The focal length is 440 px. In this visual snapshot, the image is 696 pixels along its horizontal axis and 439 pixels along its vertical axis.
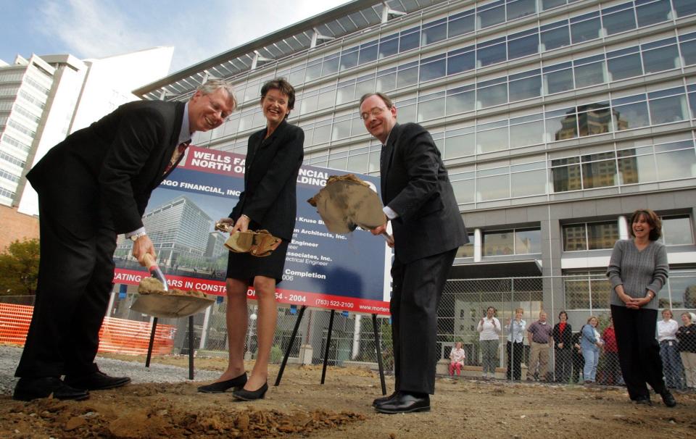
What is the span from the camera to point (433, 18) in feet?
86.0

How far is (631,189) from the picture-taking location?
18484mm

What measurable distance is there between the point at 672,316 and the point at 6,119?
3857 inches

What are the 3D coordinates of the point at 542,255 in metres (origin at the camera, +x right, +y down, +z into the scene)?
(8.78, 1.62, 19.73)

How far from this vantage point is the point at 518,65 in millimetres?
22406

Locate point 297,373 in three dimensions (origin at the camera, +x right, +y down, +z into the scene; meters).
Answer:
(-0.72, 2.20, 6.26)

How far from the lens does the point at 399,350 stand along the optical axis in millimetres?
2877

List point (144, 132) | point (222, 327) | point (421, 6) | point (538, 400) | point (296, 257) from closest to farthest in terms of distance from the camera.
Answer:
point (144, 132) < point (538, 400) < point (296, 257) < point (222, 327) < point (421, 6)

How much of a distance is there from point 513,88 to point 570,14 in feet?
14.9

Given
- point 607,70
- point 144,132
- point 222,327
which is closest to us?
point 144,132

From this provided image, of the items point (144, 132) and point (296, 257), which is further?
point (296, 257)

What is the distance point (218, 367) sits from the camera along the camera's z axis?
21.8 feet

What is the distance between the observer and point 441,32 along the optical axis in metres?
25.7

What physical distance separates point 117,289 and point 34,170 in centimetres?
666

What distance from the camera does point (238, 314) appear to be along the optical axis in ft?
9.39

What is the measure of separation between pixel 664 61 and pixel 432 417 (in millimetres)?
23327

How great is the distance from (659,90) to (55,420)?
77.9ft

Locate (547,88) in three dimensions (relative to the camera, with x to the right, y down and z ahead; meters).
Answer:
(9.74, -6.44, 21.42)

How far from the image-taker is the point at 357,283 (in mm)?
5797

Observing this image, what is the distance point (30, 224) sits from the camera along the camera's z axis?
170 feet

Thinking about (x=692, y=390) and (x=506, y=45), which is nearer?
(x=692, y=390)

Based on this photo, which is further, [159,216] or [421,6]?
[421,6]

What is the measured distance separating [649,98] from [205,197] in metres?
20.7
